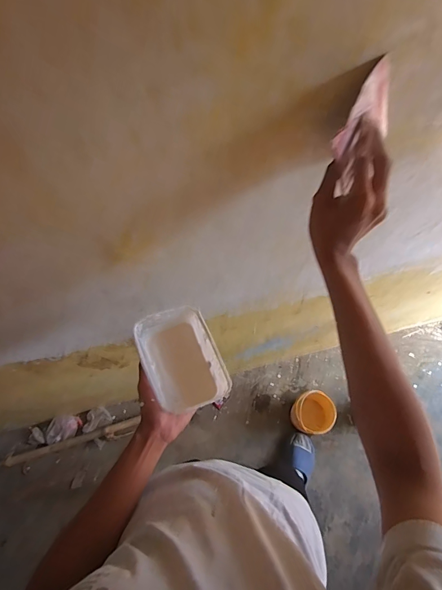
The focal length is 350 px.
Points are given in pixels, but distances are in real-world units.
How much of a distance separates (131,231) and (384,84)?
367 millimetres

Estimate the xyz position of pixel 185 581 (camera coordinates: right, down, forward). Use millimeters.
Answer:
(-30, 239, 294)

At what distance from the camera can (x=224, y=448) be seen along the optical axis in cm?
150.2

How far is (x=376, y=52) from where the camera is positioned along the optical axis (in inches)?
14.37

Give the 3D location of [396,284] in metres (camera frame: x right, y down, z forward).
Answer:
(0.524, -0.033, 1.054)

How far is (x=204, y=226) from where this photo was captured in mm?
566

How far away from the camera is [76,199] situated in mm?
446

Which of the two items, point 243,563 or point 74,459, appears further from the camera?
point 74,459

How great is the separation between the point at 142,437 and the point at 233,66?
50.0 centimetres

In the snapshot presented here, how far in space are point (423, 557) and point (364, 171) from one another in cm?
36.3

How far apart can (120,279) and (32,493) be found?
4.152ft

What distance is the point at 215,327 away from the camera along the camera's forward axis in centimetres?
99.5

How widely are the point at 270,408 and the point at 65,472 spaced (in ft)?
2.921

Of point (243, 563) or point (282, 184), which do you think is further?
point (282, 184)

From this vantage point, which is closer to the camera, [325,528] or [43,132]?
[43,132]

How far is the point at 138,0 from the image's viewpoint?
27.1 cm

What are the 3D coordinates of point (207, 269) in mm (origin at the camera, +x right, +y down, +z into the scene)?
(-26, -50, 697)

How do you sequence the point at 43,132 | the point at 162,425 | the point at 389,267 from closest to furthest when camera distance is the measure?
the point at 43,132 → the point at 162,425 → the point at 389,267

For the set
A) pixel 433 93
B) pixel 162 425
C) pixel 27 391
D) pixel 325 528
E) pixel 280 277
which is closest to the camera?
pixel 433 93

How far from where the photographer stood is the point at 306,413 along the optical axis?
1.412m

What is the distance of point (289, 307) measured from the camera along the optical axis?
3.323 ft

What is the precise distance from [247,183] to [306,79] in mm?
152

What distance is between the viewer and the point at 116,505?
1.623 feet
